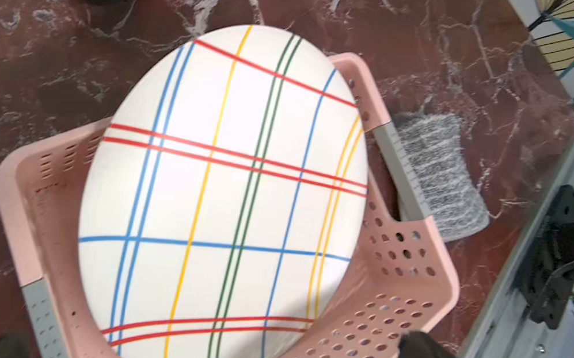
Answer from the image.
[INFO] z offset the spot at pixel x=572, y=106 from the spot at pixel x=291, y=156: 41.4 centimeters
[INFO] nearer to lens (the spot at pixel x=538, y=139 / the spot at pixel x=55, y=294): the spot at pixel x=55, y=294
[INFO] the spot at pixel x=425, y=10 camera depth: 56.6 centimeters
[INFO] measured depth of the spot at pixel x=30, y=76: 26.4 centimeters
